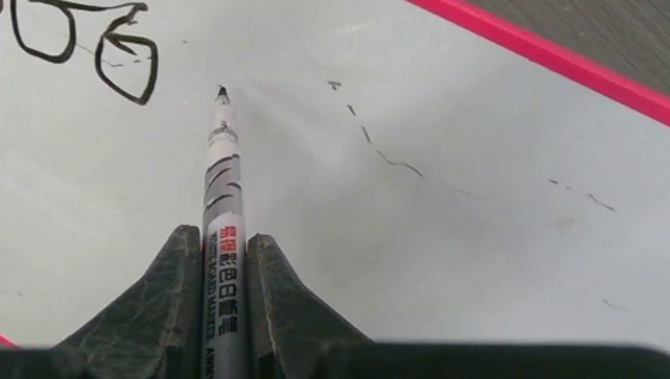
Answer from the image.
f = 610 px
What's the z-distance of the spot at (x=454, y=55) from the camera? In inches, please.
7
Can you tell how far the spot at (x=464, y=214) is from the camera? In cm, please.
21
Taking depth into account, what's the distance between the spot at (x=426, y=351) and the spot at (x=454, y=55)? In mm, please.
156
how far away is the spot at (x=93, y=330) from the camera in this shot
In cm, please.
8
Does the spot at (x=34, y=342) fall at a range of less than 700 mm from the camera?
yes
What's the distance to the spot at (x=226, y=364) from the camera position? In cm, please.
10
